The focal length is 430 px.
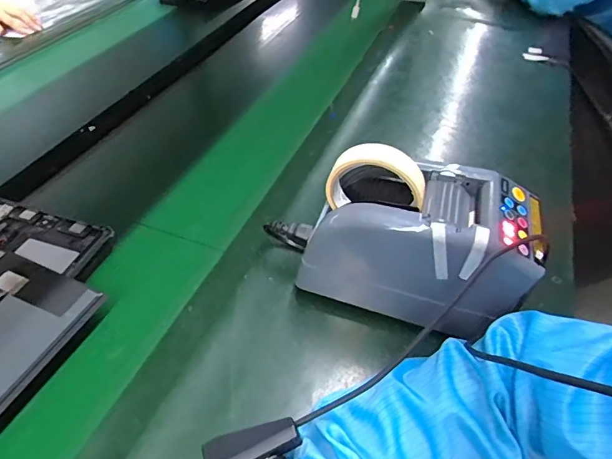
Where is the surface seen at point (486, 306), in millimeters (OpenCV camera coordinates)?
(167, 71, 399)

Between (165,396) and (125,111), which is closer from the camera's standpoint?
(165,396)

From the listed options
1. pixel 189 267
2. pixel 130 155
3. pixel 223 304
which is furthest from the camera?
pixel 130 155

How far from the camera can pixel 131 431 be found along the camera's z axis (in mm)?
370

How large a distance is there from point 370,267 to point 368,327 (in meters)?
0.078

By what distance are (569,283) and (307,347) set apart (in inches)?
13.27

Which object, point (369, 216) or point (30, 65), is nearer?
point (369, 216)

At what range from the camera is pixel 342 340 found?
44.8 centimetres

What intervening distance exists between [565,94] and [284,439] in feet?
2.731

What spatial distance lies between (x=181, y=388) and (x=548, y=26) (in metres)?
1.141

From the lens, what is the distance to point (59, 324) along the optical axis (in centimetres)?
41.4

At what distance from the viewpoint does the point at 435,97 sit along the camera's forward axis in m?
0.782

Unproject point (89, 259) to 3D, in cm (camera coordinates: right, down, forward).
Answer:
(-24.1, 3.4, 48.1)

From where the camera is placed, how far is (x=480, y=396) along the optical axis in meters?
0.323

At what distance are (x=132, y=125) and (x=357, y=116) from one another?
0.385 metres

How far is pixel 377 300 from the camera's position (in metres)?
0.441

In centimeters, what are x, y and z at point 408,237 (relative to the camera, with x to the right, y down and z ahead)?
(8.9, 0.7, 37.5)

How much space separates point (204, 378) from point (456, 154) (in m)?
0.501

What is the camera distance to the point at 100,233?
0.505 metres

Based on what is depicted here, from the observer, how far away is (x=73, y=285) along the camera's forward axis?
44.5cm

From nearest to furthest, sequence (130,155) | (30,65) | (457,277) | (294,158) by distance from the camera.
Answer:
(457,277), (294,158), (130,155), (30,65)

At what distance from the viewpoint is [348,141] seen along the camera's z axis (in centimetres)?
66.4

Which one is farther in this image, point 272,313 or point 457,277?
point 272,313
